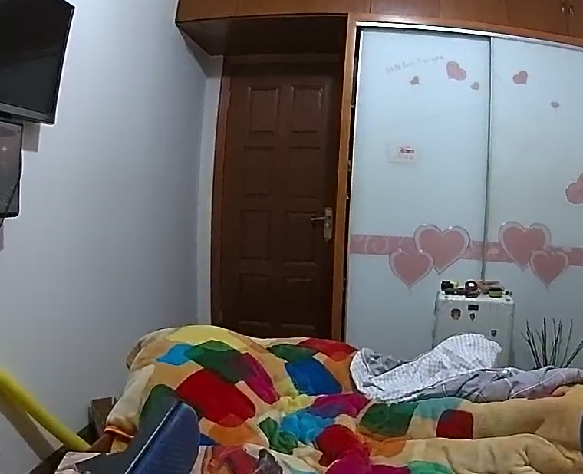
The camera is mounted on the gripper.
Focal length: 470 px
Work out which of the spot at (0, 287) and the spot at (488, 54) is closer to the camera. Looks like the spot at (0, 287).
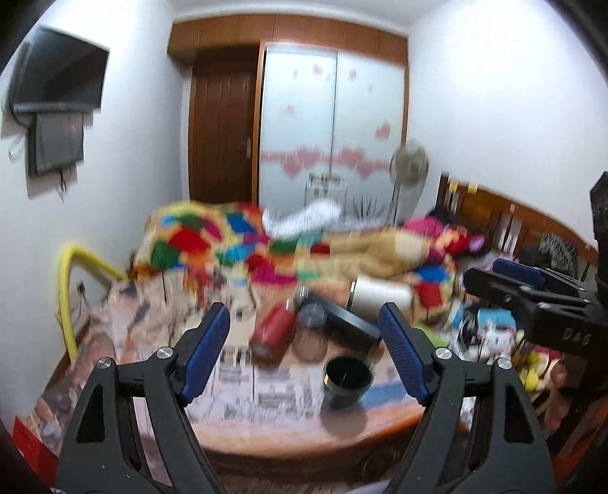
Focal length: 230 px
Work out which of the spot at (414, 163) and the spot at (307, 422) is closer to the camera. Looks like the spot at (307, 422).
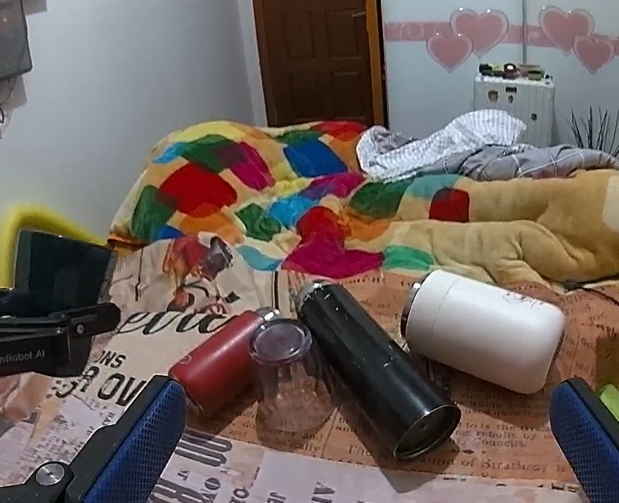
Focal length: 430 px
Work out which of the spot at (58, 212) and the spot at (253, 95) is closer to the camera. Looks like the spot at (58, 212).
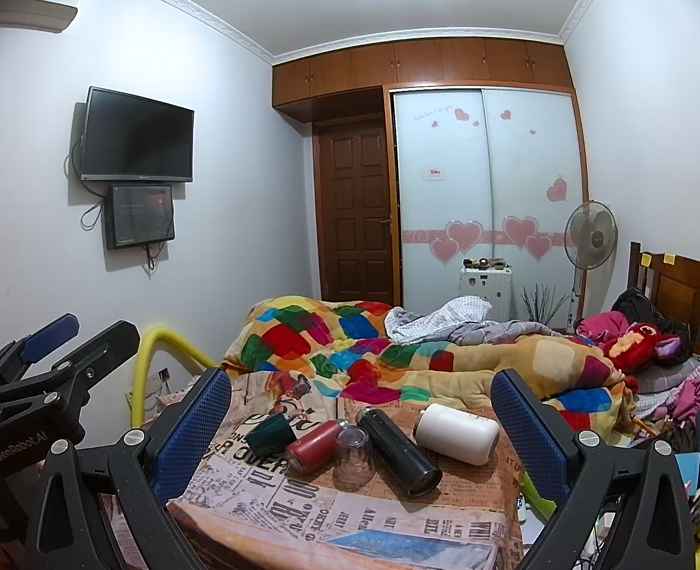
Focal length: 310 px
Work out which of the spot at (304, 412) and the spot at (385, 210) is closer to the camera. Looks like the spot at (304, 412).
